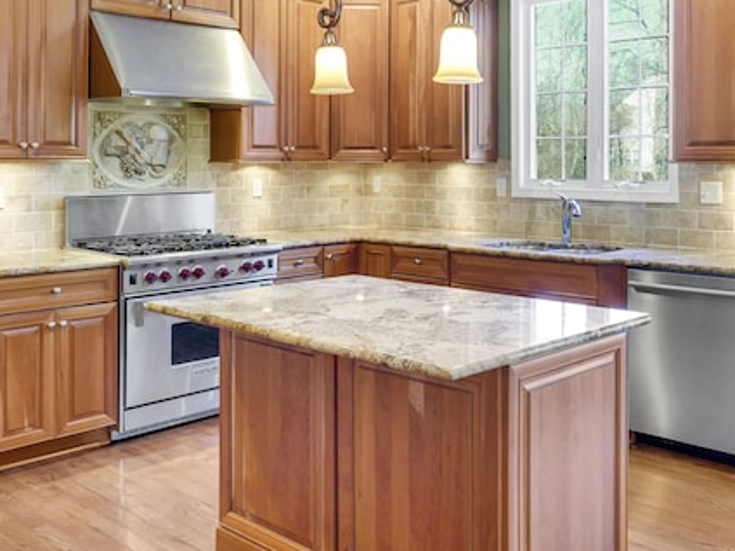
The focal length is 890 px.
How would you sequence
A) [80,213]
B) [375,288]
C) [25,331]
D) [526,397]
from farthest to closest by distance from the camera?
[80,213], [25,331], [375,288], [526,397]

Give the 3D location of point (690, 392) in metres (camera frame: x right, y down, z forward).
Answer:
(1.48, 0.54, 3.97)

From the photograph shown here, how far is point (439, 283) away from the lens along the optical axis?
5.03m

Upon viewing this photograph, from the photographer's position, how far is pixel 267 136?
5.34 meters

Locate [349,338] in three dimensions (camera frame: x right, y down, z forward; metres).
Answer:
(-0.05, 0.17, 2.35)

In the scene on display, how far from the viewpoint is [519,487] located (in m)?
2.28

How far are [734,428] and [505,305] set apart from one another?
1619 millimetres

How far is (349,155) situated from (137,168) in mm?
1334

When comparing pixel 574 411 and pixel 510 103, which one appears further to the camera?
pixel 510 103

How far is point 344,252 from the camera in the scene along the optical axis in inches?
214

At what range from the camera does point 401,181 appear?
6.07 m

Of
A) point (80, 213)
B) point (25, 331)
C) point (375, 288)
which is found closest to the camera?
point (375, 288)

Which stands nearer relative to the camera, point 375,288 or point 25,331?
point 375,288

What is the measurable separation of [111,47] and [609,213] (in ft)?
9.12

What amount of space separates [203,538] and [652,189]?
293 cm

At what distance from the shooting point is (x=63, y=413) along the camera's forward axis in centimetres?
425

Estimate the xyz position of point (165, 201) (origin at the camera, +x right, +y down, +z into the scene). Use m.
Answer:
(-1.16, -0.43, 5.22)

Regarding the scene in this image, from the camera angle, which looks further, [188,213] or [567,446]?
[188,213]

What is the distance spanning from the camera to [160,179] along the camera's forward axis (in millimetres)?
5220

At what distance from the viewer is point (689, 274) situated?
3921mm

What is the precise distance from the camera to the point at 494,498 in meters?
2.26

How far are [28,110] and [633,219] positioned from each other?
316 cm

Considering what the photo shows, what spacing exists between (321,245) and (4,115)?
1.85 meters
